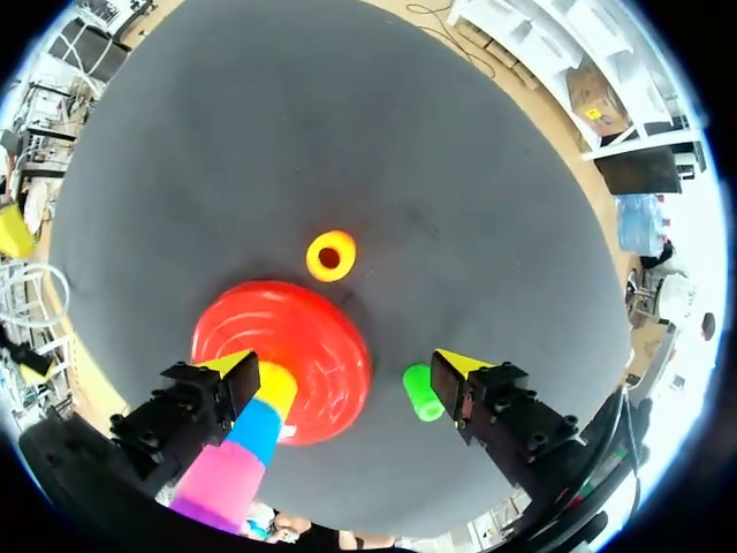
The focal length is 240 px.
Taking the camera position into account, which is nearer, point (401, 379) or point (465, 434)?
point (465, 434)

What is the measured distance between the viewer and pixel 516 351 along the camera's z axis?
21.0 cm

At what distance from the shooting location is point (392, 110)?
174 millimetres

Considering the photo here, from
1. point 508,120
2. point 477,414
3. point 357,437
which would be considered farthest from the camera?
point 357,437

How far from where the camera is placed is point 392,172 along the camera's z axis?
18.3 centimetres

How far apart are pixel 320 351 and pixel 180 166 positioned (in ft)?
0.72

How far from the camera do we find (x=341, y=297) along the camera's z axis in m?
0.20

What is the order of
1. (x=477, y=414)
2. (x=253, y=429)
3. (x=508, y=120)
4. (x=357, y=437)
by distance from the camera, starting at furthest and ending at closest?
(x=357, y=437)
(x=508, y=120)
(x=253, y=429)
(x=477, y=414)

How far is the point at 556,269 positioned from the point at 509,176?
11.5 cm

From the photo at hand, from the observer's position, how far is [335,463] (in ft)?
0.76

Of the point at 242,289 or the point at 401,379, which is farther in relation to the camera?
the point at 401,379

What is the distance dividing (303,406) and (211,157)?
0.787ft

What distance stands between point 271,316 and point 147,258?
0.16 metres

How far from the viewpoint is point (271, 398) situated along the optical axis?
147 millimetres

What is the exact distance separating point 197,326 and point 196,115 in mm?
207

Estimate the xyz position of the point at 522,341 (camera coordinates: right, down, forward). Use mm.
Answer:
(182, 79, 208)

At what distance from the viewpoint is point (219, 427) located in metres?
0.07

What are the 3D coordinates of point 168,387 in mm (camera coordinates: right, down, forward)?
(-66, 43, 61)

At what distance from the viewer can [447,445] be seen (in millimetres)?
230

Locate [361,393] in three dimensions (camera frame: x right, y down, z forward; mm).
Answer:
(6, 107, 189)

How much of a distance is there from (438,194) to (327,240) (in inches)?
4.20

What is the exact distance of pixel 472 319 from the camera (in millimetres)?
203

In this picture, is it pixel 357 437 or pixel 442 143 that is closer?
pixel 442 143
